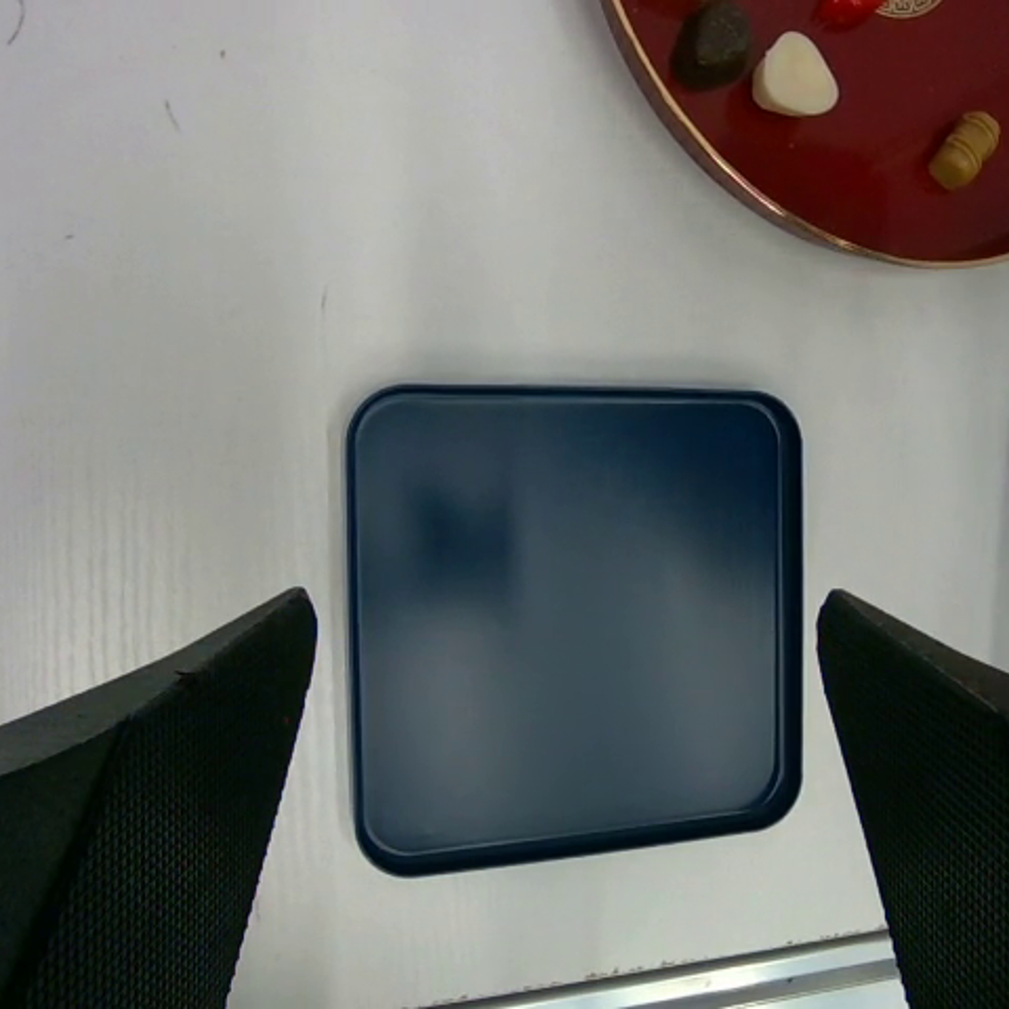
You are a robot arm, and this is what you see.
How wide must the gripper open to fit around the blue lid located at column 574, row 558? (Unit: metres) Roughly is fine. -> 0.19 m
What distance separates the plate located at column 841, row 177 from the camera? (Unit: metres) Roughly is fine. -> 0.36 m
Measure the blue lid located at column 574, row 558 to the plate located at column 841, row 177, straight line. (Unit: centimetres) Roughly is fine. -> 20 cm
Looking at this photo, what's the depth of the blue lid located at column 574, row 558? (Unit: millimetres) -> 330 mm
